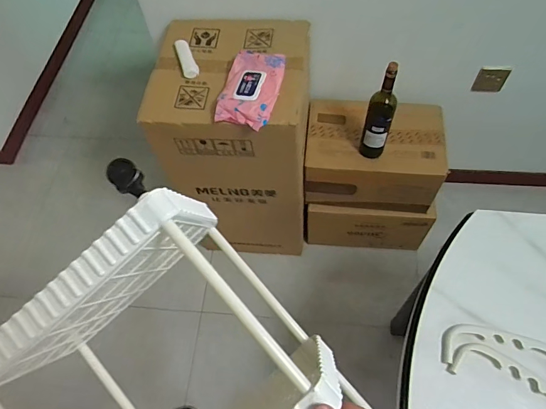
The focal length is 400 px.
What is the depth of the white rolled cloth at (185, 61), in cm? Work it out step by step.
Endpoints: (180, 39), (192, 78)
Physical size ≈ 10.7 cm
Apparent size = √((192 − 180)² + (78 − 39)²) = 41 px
Distance = focal length × physical size / apparent size = 400 × 10.7 / 41 = 104.4 cm
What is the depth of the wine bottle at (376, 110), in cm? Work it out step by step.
Endpoints: (393, 61), (369, 158)
Physical size ≈ 27.3 cm
Apparent size = √((393 − 369)² + (158 − 61)²) = 100 px
Distance = focal length × physical size / apparent size = 400 × 27.3 / 100 = 109.2 cm
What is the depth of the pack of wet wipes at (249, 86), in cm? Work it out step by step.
Endpoints: (260, 52), (240, 125)
Physical size ≈ 17.9 cm
Apparent size = √((260 − 240)² + (125 − 52)²) = 76 px
Distance = focal length × physical size / apparent size = 400 × 17.9 / 76 = 94.2 cm
